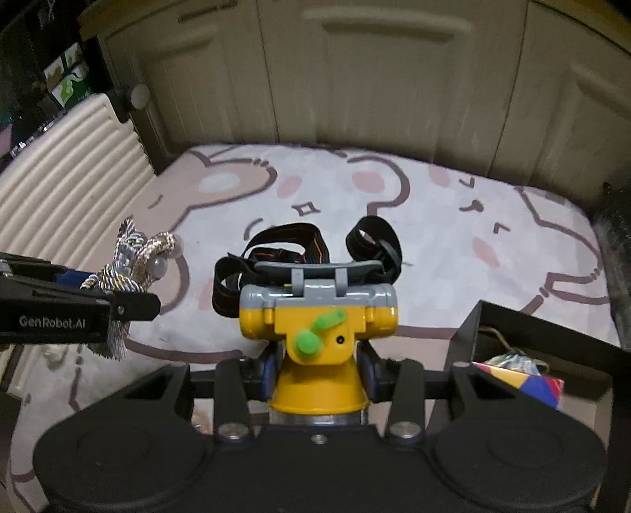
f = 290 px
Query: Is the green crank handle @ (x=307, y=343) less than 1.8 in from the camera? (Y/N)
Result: N
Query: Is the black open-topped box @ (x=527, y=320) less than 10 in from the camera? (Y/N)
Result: Y
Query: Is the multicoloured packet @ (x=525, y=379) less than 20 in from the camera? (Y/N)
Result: Y
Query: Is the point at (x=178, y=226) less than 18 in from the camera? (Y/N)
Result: Y
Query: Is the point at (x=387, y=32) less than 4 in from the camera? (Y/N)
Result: N
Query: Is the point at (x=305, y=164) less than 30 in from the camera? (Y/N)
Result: Y
